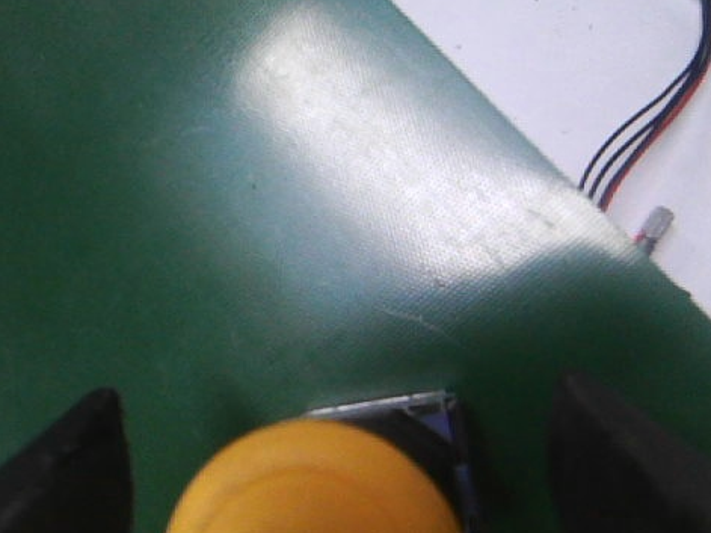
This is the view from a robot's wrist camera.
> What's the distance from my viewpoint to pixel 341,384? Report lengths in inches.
6.2
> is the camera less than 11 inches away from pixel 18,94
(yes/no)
yes
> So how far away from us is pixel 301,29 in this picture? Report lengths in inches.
6.5
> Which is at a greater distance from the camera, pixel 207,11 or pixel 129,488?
pixel 207,11
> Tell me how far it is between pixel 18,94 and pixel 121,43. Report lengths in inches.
1.1
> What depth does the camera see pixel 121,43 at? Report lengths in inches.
6.7
